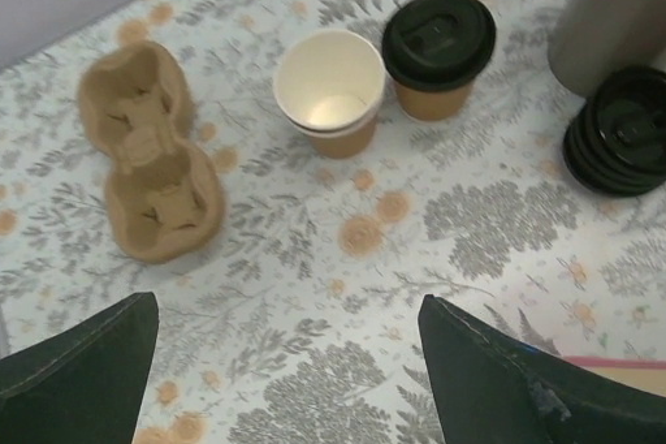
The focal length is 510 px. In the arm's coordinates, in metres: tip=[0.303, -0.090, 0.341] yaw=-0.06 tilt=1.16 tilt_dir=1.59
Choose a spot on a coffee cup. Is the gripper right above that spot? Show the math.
Coffee cup: at (440, 38)
Spot straight below the gripper: (357, 361)
Gap right in the image ~ 0.078 m
Gap up in the image ~ 0.236 m
Image right, in the arm's axes = (cos(yaw), sin(yaw)) = (cos(-0.06), sin(-0.06)) = (0.998, -0.060)
Image up, in the arm's axes = (-sin(yaw), cos(yaw)) = (0.060, 0.998)
Move = gap right * image right + gap up * image up = 0.078 * (0.998, -0.060) + 0.236 * (0.060, 0.998) = (0.092, 0.231) m
Target = tip + move = (0.303, -0.090) + (0.092, 0.231) = (0.395, 0.141) m
Distance to move = sqrt(0.092**2 + 0.231**2) = 0.249 m
Lined up (within 0.02 m)? 0.249 >= 0.02, so no
